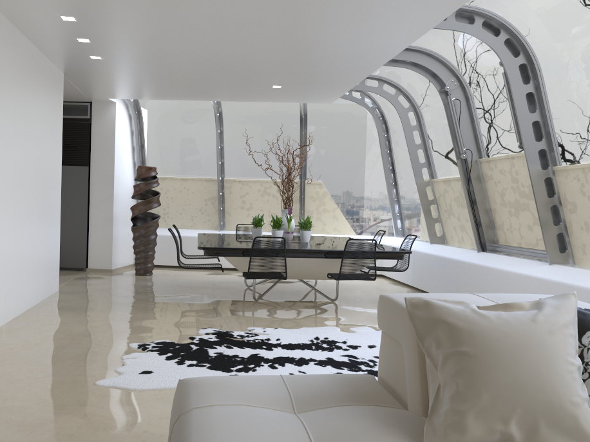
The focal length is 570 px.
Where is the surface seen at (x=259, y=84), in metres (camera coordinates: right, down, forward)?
(-0.48, -1.88, 7.88)

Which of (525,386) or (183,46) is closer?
(525,386)

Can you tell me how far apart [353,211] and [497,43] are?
18.0 feet

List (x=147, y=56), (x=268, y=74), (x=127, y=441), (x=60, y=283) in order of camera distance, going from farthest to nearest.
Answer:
(x=60, y=283) → (x=268, y=74) → (x=147, y=56) → (x=127, y=441)

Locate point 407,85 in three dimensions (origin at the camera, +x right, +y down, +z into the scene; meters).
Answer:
(1.68, -2.02, 8.50)

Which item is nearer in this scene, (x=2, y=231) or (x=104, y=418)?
(x=104, y=418)

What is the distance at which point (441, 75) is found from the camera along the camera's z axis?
23.4 feet

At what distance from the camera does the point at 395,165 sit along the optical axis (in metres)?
10.4

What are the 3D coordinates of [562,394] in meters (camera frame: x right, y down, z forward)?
(0.82, 0.54, 1.74)

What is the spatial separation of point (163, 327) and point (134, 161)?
19.0 feet

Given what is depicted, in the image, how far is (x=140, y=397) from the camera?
11.8 ft

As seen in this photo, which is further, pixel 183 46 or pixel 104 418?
pixel 183 46

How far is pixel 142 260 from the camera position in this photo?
9467 millimetres

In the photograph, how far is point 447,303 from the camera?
204 centimetres

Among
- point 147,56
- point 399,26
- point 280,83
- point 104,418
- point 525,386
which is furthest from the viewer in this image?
point 280,83

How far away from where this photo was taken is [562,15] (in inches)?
198

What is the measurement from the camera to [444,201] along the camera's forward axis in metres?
8.60

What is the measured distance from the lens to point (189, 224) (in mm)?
11157

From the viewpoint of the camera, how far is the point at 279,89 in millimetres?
8135

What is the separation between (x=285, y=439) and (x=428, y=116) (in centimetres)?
735

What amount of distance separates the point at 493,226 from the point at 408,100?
8.37 ft

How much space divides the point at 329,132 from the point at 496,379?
29.3ft

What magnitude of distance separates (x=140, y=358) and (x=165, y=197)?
6864 mm
